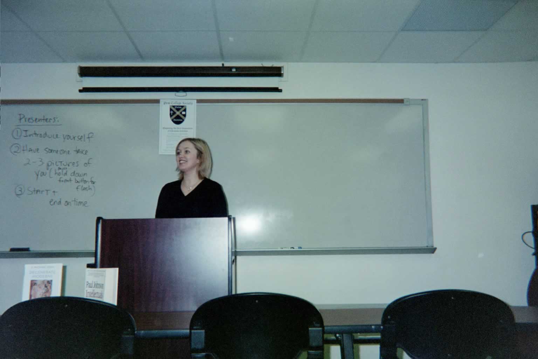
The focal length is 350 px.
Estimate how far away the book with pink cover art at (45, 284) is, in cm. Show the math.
Endpoints: (23, 281), (62, 281)
Physical size ≈ 15.5 cm
Apparent size = 62 − 23 = 39 px
Distance = focal length × physical size ÷ apparent size = 350 × 15.5 ÷ 39 = 139.1 cm
